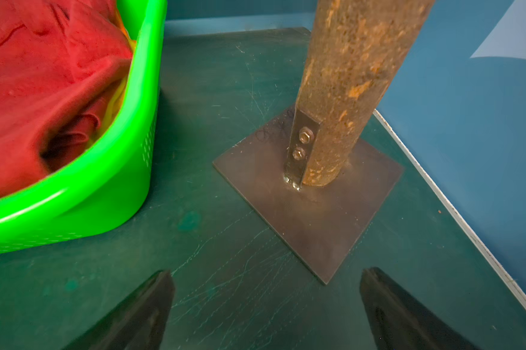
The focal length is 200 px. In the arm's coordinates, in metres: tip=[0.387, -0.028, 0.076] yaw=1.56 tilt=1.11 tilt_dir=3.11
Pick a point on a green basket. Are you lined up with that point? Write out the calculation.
Green basket: at (61, 197)
Where the gripper would land if lowered straight down: (258, 307)
Offset right in the image ~ -0.093 m
Offset up in the image ~ 0.028 m
Image right, in the arm's axes = (cos(yaw), sin(yaw)) = (cos(1.56), sin(1.56)) = (0.011, 1.000)
Image up, in the arm's axes = (-sin(yaw), cos(yaw)) = (-1.000, 0.011)
Move = offset right * image right + offset up * image up = -0.093 * (0.011, 1.000) + 0.028 * (-1.000, 0.011) = (-0.029, -0.093) m
New position = tip + move = (0.387, -0.028) + (-0.029, -0.093) = (0.358, -0.121) m
Length of the move = sqrt((-0.029)**2 + (-0.093)**2) = 0.097 m
Lined up (within 0.02 m)? 0.097 >= 0.02, so no
